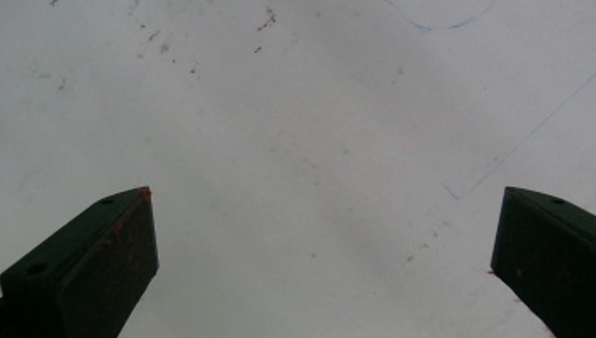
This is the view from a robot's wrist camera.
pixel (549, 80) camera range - 22.2 cm
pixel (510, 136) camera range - 22.6 cm
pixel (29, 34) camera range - 24.4 cm
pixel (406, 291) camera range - 23.4 cm
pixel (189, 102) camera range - 24.0 cm
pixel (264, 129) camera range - 23.7 cm
